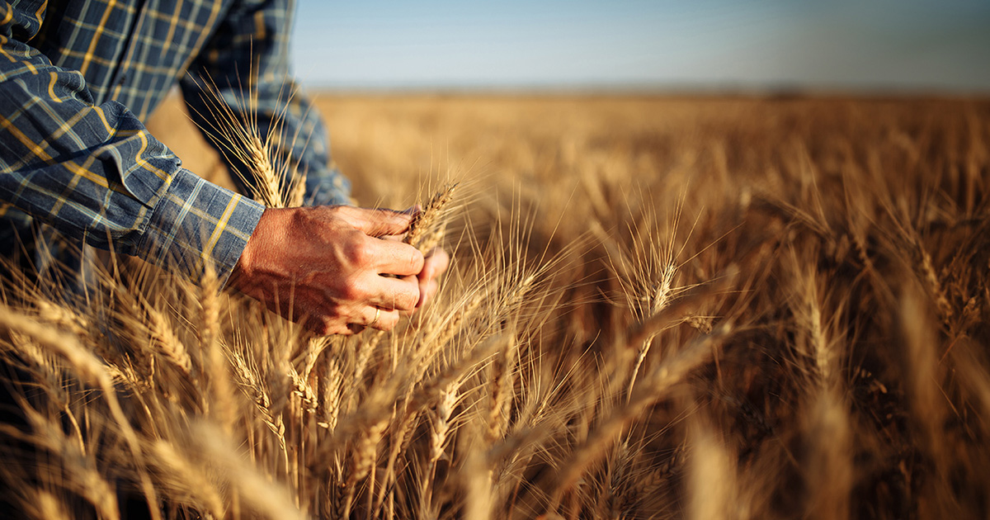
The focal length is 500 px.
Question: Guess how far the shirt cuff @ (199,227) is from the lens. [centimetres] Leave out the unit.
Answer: 34.7

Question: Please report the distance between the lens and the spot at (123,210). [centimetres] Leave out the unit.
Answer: 34.3

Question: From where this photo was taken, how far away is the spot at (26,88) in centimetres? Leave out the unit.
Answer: 33.2

